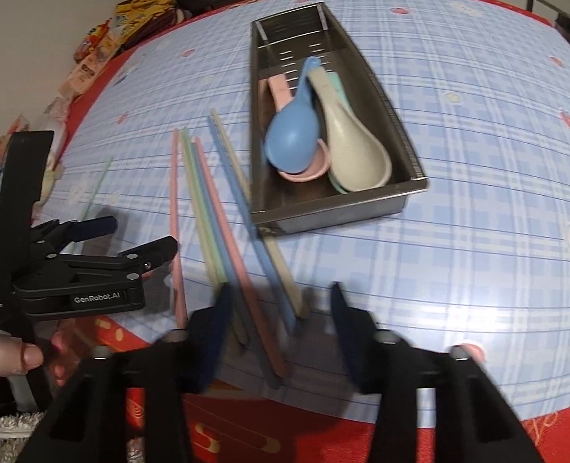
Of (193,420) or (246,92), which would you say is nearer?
(193,420)

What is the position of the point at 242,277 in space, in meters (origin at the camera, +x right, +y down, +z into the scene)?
(-0.029, 0.031, 0.170)

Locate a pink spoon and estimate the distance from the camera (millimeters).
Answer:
[315,167], 169 millimeters

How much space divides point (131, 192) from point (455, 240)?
30.3 cm

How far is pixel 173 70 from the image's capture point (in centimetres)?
33.7

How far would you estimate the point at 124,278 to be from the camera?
0.121 meters

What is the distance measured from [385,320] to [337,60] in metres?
0.248

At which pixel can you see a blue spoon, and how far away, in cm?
(291, 139), 16.3 cm

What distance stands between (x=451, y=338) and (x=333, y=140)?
150 millimetres

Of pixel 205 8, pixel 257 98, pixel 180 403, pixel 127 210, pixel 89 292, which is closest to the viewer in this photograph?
pixel 180 403

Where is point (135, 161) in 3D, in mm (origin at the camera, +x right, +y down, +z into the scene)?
(-182, -84, 267)

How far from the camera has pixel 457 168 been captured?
15.2 centimetres

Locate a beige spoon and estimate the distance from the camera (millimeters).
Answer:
(359,152), 156 millimeters

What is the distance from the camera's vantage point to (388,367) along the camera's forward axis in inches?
2.57

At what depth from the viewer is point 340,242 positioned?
0.532ft

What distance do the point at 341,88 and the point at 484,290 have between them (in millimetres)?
183

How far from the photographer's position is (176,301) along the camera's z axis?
0.598 feet

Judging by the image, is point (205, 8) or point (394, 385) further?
point (205, 8)

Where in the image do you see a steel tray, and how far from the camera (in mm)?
(402, 194), 119 mm

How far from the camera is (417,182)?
117mm

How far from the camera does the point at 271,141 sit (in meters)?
0.163
